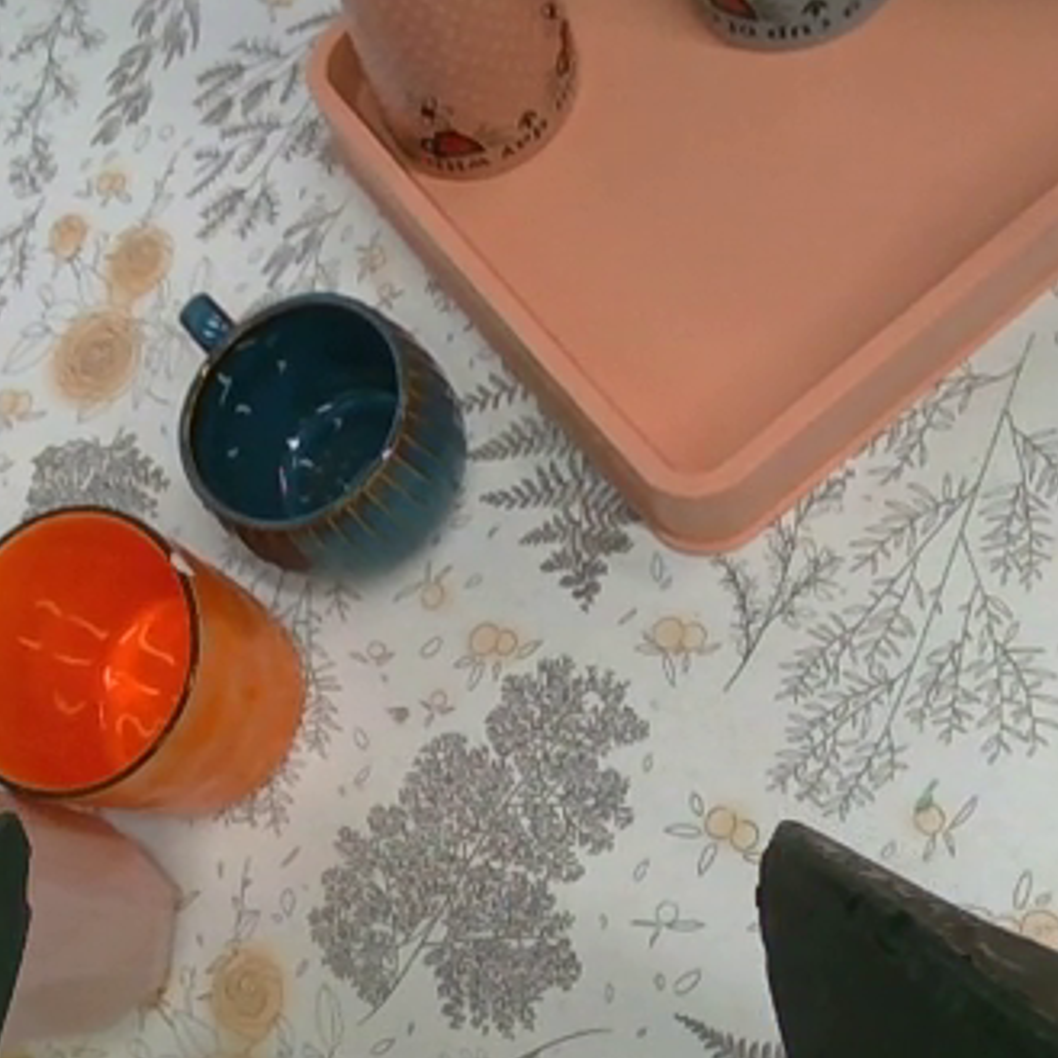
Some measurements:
<question>If you stood in front of the camera looking at it, would the blue mug at column 319, row 419 be on your right?</question>
<answer>yes</answer>
<question>If the wrist camera were aimed at the pale mug at column 98, row 950, which way should it pan to aim at the blue mug at column 319, row 419, left or right?</question>
<answer>right</answer>
